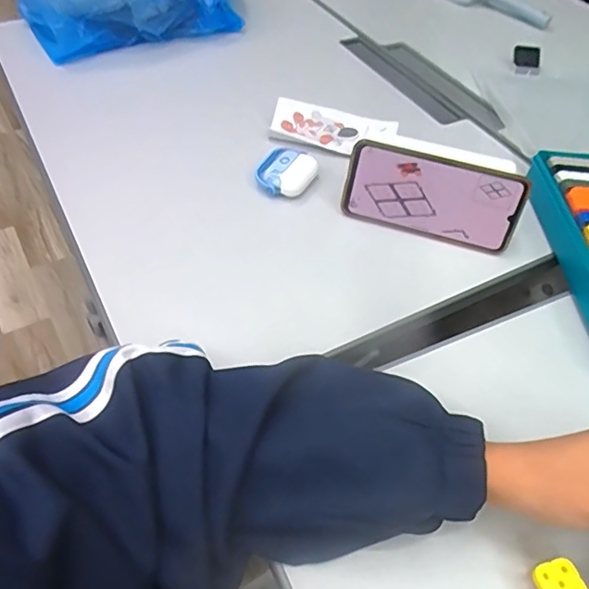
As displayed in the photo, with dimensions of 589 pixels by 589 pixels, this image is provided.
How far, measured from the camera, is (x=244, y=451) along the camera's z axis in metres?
0.310

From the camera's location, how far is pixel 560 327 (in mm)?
453

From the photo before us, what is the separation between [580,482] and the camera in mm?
290

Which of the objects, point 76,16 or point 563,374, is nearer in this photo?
point 563,374

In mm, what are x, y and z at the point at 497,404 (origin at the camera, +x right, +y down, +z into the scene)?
(162, 88, 422)

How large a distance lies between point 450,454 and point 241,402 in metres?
0.127

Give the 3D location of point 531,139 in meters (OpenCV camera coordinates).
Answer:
(0.286, -0.187, 0.639)

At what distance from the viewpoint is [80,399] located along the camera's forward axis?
32.4 centimetres

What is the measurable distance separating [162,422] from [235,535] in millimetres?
76

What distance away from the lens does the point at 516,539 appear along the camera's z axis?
1.108ft

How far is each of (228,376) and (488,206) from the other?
0.293m

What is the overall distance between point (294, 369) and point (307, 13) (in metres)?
0.629

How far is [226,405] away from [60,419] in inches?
3.63

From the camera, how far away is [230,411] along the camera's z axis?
31.9 cm

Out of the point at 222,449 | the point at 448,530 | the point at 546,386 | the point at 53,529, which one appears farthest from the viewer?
the point at 546,386

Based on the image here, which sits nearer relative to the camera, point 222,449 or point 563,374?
point 222,449

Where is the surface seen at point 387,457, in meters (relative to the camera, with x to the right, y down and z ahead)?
(0.054, 0.095, 0.308)

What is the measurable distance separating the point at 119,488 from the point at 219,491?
0.180ft

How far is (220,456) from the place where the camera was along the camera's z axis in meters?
0.307

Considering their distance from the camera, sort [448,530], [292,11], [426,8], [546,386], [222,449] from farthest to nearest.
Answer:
[426,8] → [292,11] → [546,386] → [448,530] → [222,449]

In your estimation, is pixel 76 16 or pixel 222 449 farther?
pixel 76 16

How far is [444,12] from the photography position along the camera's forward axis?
906 millimetres

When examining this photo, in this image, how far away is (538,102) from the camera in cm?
69.5
